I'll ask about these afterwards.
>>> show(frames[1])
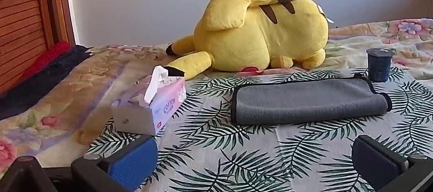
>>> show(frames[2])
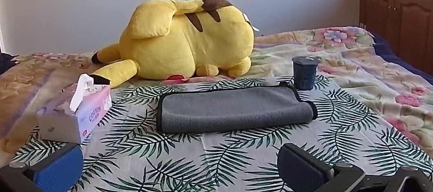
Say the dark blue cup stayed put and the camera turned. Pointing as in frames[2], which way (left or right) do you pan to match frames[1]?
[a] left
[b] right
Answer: a
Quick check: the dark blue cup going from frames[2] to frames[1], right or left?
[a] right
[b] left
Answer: a
